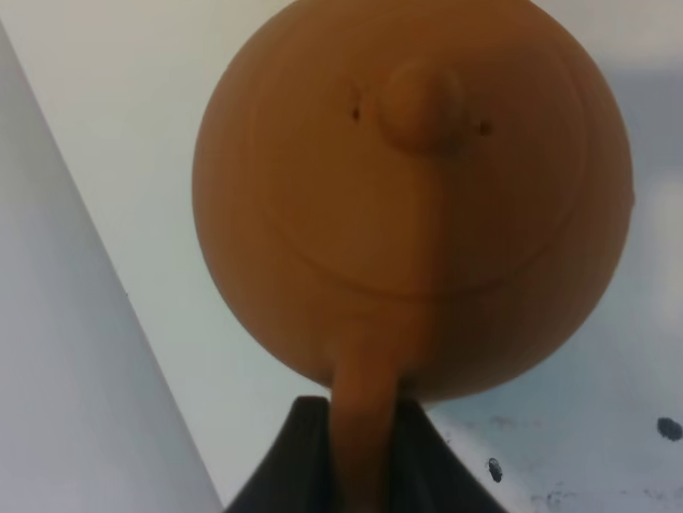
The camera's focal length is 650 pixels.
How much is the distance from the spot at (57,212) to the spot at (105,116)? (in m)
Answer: The distance separating the spot at (57,212) and the spot at (105,116) is roughly 0.095 m.
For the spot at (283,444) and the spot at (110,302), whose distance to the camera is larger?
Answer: When the spot at (283,444) and the spot at (110,302) are compared by camera distance, the farther is the spot at (110,302).
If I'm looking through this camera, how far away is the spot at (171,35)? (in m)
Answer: From the viewpoint of this photo, the spot at (171,35) is 0.302 m away.
